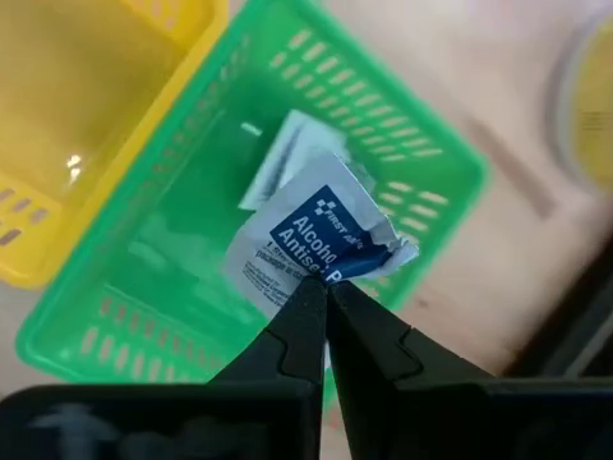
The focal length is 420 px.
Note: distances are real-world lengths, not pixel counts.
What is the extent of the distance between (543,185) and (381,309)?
0.21m

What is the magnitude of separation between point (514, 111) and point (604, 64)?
0.145 ft

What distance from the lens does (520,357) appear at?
27.6 cm

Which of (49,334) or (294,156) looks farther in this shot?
(294,156)

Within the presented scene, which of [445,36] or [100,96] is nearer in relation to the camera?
[100,96]

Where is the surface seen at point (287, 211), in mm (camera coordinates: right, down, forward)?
(-5, -5, 108)

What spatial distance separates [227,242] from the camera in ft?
0.67

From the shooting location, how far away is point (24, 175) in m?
0.17

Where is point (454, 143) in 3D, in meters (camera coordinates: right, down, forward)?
(0.057, -0.033, 0.163)

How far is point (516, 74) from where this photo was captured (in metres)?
0.23

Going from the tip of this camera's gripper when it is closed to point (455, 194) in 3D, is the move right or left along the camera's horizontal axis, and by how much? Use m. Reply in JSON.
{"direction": "right", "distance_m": 0.055}

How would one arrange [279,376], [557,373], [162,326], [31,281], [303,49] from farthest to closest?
[557,373] → [162,326] → [303,49] → [31,281] → [279,376]

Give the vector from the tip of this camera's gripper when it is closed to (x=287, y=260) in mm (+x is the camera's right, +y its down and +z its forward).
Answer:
(-12, -11, 3)

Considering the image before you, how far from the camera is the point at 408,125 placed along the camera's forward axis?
0.17 metres

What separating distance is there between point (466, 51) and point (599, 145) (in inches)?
3.28

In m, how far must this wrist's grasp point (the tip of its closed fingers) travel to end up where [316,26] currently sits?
0.09

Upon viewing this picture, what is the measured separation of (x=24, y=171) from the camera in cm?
16.9

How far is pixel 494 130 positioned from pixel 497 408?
8.98 inches

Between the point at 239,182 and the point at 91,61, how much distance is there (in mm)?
79

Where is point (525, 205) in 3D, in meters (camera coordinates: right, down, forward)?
(0.131, -0.015, 0.252)

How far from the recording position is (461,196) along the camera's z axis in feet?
0.57

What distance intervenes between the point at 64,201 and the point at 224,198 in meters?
0.07

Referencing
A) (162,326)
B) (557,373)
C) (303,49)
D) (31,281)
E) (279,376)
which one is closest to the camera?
(279,376)

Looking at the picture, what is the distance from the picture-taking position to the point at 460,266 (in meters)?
0.25

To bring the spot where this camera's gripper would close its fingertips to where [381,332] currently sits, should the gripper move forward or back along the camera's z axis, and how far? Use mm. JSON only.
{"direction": "back", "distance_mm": 35}

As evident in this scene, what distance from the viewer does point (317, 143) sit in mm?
188

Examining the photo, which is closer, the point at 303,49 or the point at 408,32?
the point at 303,49
